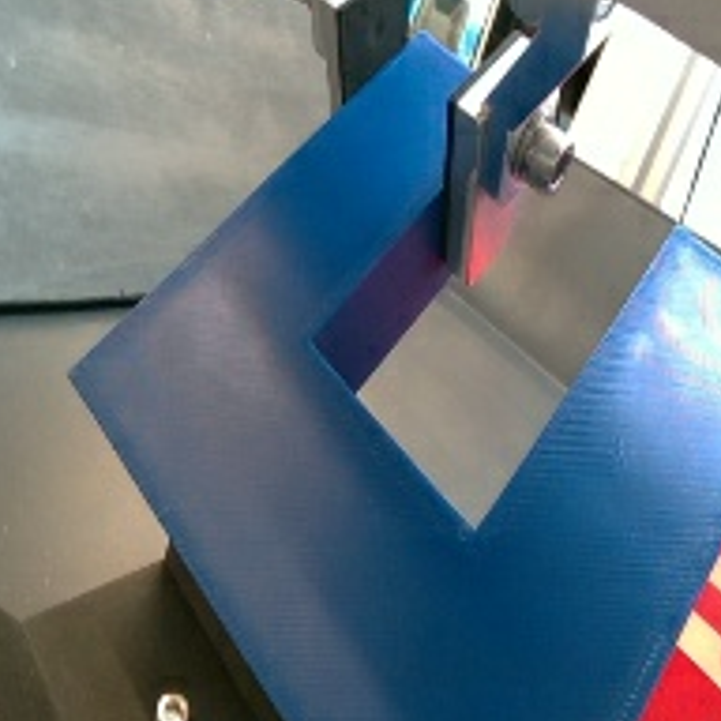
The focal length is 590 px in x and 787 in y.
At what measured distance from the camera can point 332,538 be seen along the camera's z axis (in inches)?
3.72

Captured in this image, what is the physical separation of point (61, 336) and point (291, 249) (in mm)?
237

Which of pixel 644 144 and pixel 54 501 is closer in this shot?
pixel 54 501

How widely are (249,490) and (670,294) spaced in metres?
0.08

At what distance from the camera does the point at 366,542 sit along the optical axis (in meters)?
0.09

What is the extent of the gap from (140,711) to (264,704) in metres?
0.04

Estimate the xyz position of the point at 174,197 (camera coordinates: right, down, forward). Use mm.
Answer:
(-120, -80, 381)

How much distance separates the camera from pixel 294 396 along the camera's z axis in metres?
0.10

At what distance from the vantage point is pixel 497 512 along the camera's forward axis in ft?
0.31

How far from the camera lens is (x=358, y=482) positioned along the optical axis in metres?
0.10

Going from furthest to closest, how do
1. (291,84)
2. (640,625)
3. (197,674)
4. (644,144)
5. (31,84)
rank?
1. (644,144)
2. (291,84)
3. (31,84)
4. (197,674)
5. (640,625)

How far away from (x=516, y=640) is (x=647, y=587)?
21 mm

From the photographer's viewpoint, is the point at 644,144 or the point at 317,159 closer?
the point at 317,159

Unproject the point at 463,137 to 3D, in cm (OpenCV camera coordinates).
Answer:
(2.0, -3.2, 11.0)

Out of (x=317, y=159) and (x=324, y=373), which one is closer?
(x=324, y=373)

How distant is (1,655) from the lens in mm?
163

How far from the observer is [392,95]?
0.13 m

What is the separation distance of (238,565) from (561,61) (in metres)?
0.09

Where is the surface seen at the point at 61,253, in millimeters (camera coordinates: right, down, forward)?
(-162, -44, 321)

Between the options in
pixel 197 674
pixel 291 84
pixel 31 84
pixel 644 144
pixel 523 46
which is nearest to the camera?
pixel 523 46

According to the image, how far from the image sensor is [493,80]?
0.11 metres

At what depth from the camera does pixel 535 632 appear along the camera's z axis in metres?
0.09

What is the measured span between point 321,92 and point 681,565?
0.48 metres
